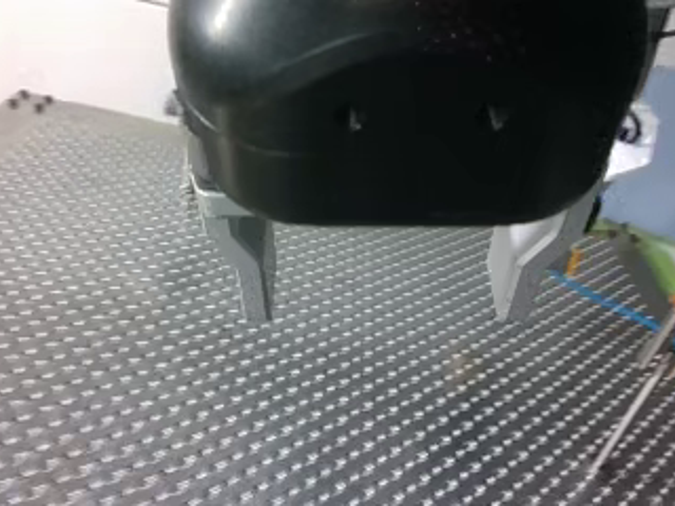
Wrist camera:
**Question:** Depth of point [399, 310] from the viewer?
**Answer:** 60.3 centimeters

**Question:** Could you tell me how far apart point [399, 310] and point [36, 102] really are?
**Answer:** 53.9 centimeters

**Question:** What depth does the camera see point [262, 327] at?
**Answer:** 54.1 centimeters

